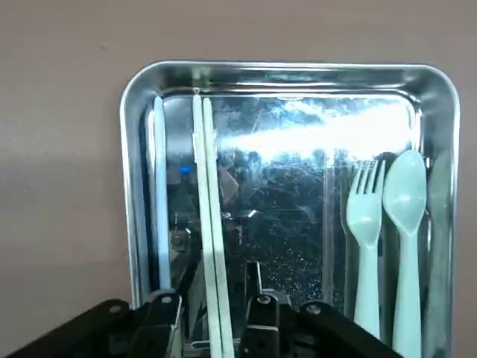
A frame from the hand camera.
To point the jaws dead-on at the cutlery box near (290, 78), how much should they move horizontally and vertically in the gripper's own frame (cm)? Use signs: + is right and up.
(3.9, 11.2)

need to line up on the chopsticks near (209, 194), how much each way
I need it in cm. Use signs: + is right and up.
(-1.0, 4.1)

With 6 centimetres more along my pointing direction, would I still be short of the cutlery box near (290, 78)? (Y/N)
N.

